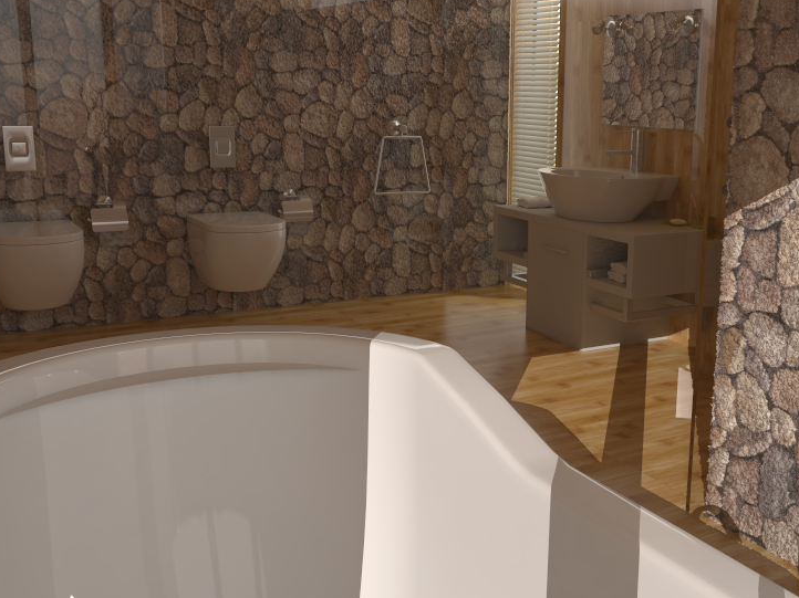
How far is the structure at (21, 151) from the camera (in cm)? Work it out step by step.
Edges: (17, 125), (21, 171)
Actual size: about 20.1 cm
Size in pixels = sqrt((21 - 17)^2 + (171 - 125)^2) = 46 px
Focal length: about 980 px
Depth = focal length * actual size / size in pixels = 980 * 20.1 / 46 = 428.2 cm
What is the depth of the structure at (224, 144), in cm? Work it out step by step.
Edges: (221, 126), (222, 168)
Actual size: about 20.5 cm
Size in pixels = sqrt((222 - 221)^2 + (168 - 126)^2) = 42 px
Depth = focal length * actual size / size in pixels = 980 * 20.5 / 42 = 478.3 cm
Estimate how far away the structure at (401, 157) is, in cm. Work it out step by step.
Edges: (396, 118), (396, 195)
Actual size: about 40.9 cm
Size in pixels = 195 - 118 = 77 px
Depth = focal length * actual size / size in pixels = 980 * 40.9 / 77 = 520.5 cm
